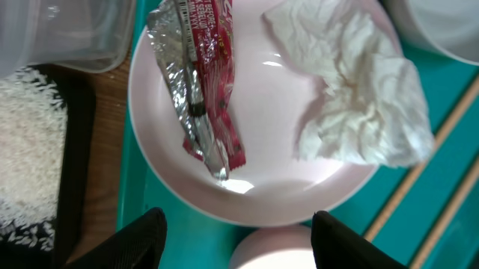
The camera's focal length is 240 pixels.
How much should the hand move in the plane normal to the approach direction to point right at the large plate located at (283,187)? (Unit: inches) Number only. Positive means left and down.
(-1.4, 2.2)

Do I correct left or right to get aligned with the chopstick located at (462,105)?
right

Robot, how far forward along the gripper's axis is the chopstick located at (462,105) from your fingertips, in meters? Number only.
0.107

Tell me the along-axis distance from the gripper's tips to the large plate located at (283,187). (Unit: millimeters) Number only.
92

